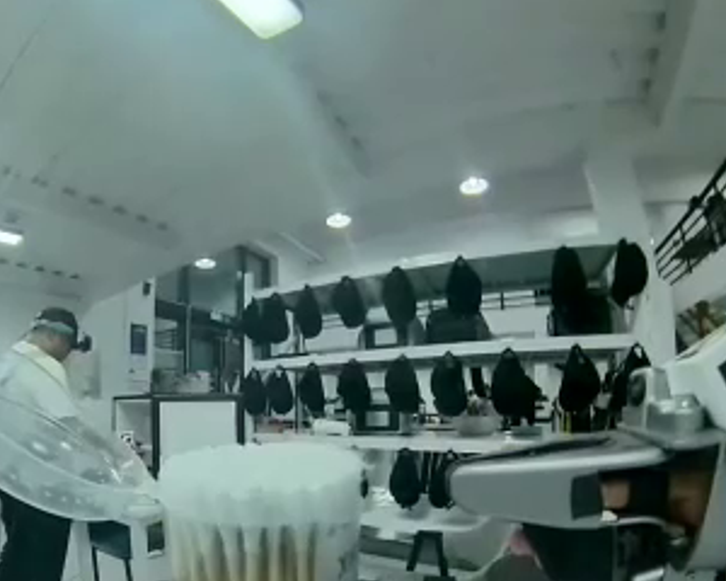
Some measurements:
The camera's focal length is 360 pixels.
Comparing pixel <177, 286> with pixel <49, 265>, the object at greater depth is pixel <177, 286>.
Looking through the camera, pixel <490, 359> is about 170 cm away.
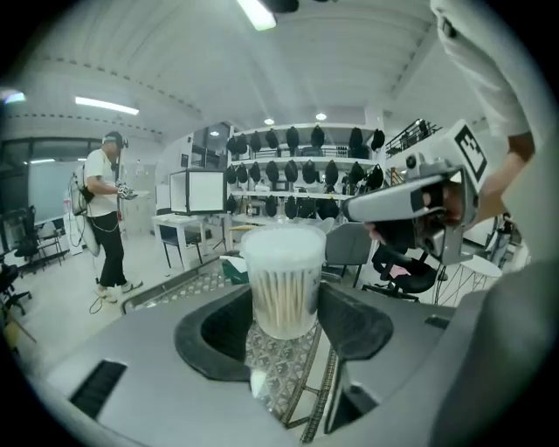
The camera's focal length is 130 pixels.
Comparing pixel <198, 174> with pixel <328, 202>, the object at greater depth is pixel <328, 202>.
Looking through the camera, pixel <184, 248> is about 110 cm away.
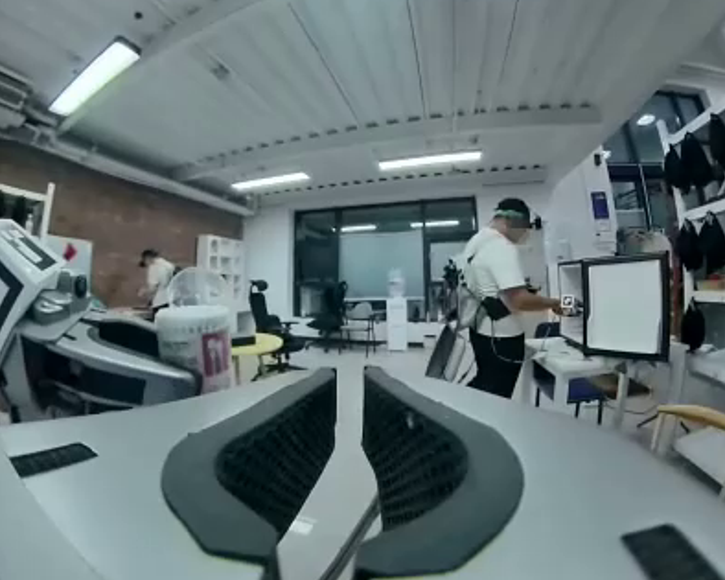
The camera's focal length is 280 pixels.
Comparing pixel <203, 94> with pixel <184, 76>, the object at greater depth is pixel <203, 94>.
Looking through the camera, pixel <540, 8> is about 107 cm away.
